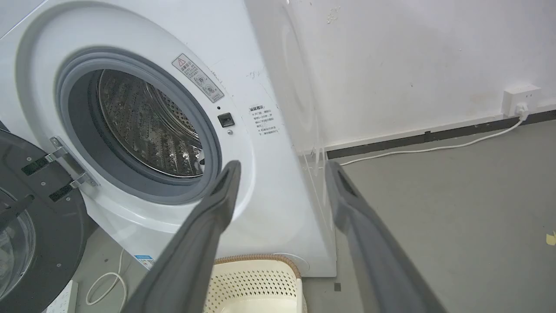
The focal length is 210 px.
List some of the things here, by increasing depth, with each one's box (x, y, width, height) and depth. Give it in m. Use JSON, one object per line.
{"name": "white washing machine", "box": [0, 0, 336, 276], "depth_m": 0.301}
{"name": "white plastic basket", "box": [203, 254, 104, 59], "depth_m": 0.532}

